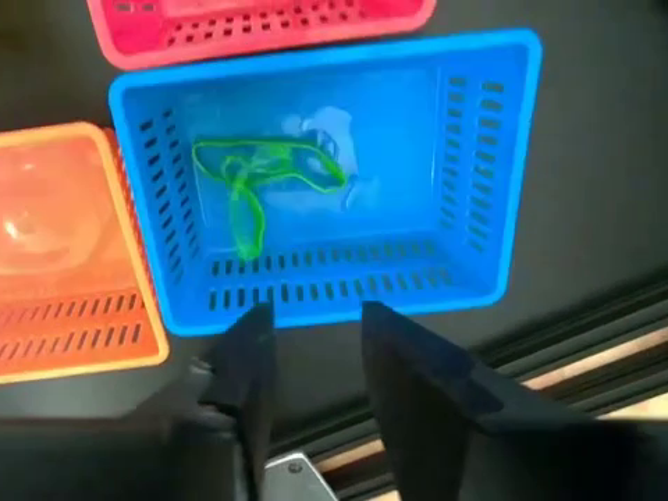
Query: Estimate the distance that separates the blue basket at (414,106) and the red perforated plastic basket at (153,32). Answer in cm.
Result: 12.4 centimeters
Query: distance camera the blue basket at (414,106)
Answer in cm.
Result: 21.9 centimeters
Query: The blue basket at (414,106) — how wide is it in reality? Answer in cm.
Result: 15.4 centimeters
